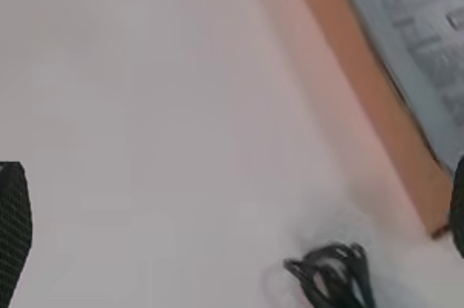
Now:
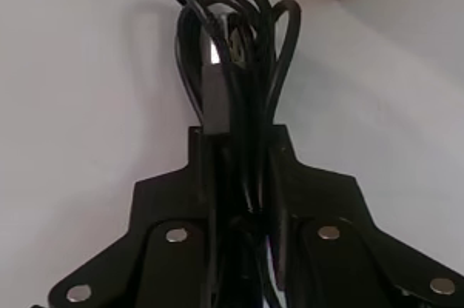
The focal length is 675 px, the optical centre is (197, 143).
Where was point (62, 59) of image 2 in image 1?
[281, 278]
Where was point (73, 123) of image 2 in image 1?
out of view
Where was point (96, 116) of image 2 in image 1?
out of view
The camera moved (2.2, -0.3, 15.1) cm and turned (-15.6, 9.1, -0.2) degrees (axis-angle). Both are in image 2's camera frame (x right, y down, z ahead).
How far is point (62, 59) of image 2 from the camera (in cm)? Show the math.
In image 1: (281, 278)
Lens distortion: small
Corrected for the turn = (281, 278) rotated by (15.6, -9.1, 0.2) degrees = (172, 92)
Disparity in x = 172 - 62 = 110 px
Pixels from centre = 172 - 197 = -25 px
Depth = (focal length * move right - pixels from centre * move ahead) / disparity = (675 * 2.2 - (-25) * 15.1) / 110 = (1485 - (-377.5)) / 110 = 1862.5 / 110 = 16.9 cm
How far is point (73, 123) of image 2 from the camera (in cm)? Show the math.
In image 1: out of view, so can't triangulate
Depth by eye ~ 16.6 cm
